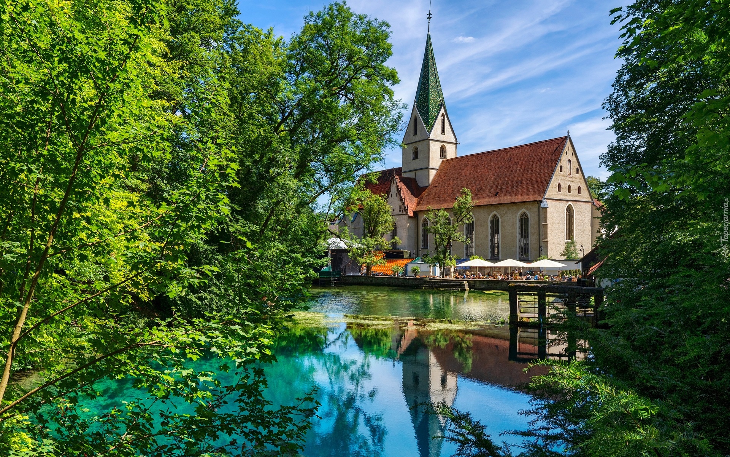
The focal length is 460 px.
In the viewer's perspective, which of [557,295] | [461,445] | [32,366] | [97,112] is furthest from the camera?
[557,295]

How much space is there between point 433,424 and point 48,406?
22.4ft

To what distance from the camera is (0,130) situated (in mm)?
2959

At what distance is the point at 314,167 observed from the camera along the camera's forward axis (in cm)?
1625

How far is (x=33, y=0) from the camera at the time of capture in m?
2.79

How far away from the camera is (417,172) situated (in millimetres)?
57188

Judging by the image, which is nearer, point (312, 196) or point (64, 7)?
point (64, 7)

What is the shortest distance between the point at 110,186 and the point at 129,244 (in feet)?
1.53

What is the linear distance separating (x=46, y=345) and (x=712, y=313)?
4.81 meters

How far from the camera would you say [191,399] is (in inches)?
139

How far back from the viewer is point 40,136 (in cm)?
291

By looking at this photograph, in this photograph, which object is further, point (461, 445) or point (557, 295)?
point (557, 295)

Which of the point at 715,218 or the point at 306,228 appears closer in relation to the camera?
the point at 715,218

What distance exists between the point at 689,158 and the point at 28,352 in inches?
206

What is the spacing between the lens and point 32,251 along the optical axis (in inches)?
114

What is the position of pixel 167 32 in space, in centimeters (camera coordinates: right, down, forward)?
(-552, -549, 1300)

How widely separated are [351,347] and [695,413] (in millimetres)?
13678

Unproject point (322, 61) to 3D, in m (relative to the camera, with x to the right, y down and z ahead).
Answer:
(-1.41, -5.59, 15.56)

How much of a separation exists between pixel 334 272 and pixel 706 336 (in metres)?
42.0

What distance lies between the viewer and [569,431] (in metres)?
3.46

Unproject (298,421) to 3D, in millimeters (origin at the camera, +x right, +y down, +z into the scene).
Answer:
(-1189, 3458, 8312)

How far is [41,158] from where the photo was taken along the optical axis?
2920 mm

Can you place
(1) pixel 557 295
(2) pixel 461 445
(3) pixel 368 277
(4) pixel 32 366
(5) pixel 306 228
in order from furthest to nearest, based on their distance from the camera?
(3) pixel 368 277
(1) pixel 557 295
(5) pixel 306 228
(4) pixel 32 366
(2) pixel 461 445
